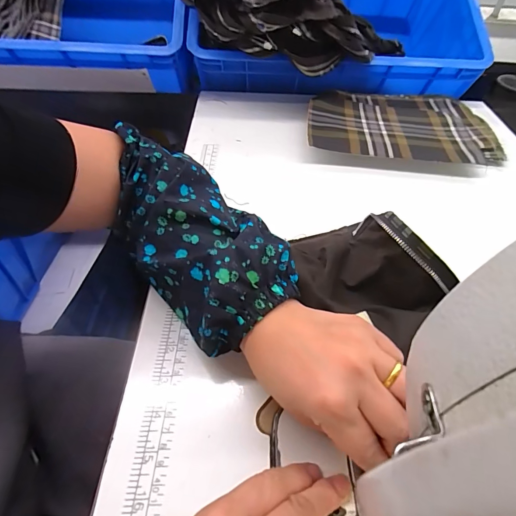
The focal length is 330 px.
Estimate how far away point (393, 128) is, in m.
0.537
